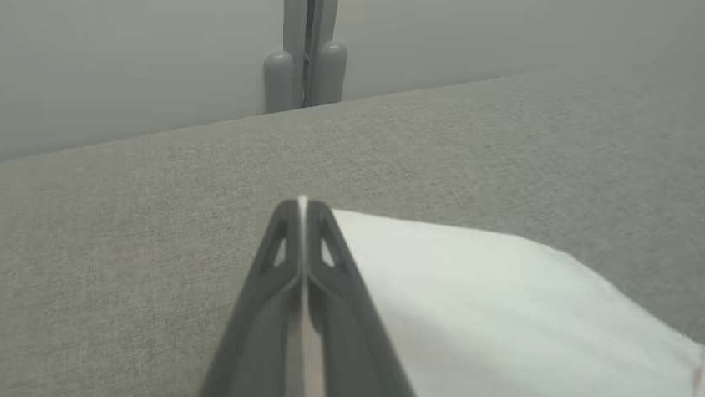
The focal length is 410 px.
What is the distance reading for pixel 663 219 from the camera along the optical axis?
0.224 meters

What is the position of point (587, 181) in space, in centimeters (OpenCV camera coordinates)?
(12.6, -0.9, 23.2)

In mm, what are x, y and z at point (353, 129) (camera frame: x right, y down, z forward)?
(1, -40, 233)

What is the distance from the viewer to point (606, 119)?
27.6 centimetres

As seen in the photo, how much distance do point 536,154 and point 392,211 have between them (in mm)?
101

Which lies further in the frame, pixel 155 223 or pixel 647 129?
pixel 647 129

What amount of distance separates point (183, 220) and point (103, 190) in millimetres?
43

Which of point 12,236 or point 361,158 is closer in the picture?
point 12,236

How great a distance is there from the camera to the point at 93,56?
376 millimetres

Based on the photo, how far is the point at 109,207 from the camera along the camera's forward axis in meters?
0.174

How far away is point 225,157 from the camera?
0.204m

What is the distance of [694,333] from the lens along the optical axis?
0.595 feet

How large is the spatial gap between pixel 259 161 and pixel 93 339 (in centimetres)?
10.7

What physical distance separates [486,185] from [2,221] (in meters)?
0.228

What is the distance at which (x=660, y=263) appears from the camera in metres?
0.203

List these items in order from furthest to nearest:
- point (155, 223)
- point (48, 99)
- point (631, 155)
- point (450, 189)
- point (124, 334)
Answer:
point (48, 99), point (631, 155), point (450, 189), point (155, 223), point (124, 334)

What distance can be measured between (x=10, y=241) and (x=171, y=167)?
7.4 centimetres

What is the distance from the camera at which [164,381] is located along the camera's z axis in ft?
0.437

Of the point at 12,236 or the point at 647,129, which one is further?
the point at 647,129

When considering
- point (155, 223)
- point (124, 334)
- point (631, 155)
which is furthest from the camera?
point (631, 155)

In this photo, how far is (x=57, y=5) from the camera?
33.0 cm

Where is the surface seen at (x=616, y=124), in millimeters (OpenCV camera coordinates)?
(170, -48, 275)

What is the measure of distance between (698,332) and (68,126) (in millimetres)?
532
